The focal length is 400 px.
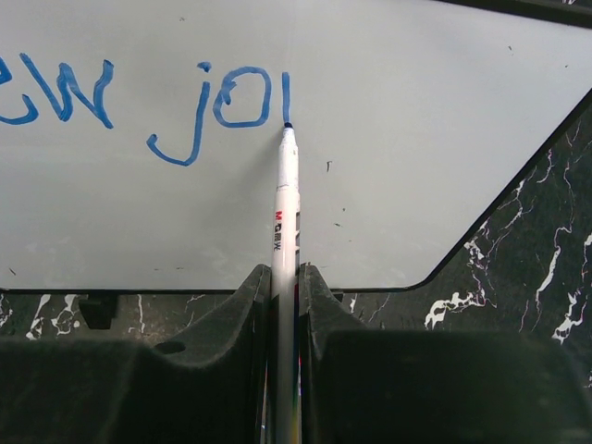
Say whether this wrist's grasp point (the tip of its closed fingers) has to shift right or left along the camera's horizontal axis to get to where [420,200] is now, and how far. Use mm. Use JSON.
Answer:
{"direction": "right", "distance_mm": 71}

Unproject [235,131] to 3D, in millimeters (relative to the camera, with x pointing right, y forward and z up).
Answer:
(-25, 166, 37)

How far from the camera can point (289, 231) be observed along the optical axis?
14.4 centimetres

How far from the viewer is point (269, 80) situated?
0.15 metres

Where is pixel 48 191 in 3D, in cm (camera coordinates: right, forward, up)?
(-11.3, 18.5, 1.4)

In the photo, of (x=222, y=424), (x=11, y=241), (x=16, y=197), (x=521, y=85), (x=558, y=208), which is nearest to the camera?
(x=222, y=424)

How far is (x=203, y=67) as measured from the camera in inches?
5.59

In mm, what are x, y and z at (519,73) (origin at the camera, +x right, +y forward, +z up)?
(88, 155, 59)

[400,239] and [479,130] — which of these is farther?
[400,239]

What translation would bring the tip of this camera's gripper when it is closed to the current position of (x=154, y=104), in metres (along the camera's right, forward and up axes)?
(-0.049, 0.003, 0.063)

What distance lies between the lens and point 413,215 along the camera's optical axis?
0.22 meters

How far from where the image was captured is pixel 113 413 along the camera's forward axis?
3.3 cm

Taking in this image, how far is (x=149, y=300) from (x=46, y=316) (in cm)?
6.6

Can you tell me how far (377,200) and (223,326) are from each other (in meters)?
0.14

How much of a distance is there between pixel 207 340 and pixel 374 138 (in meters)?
0.12

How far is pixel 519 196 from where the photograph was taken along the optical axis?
1.211 feet

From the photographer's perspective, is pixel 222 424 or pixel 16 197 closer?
pixel 222 424

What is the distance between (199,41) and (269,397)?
0.376 ft

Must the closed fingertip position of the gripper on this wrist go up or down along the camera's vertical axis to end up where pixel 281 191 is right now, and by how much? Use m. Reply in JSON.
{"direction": "up", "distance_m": 0.031}

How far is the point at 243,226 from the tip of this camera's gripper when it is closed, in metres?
0.08

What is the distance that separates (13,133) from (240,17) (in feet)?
0.33

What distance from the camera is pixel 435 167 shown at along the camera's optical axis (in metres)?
0.19

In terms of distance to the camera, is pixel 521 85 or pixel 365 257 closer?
pixel 521 85

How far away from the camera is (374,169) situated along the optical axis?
19.1 cm

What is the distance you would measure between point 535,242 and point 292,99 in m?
0.32

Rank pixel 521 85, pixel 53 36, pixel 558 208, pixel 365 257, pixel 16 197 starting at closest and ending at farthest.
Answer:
1. pixel 53 36
2. pixel 521 85
3. pixel 16 197
4. pixel 365 257
5. pixel 558 208

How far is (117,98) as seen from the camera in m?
0.15
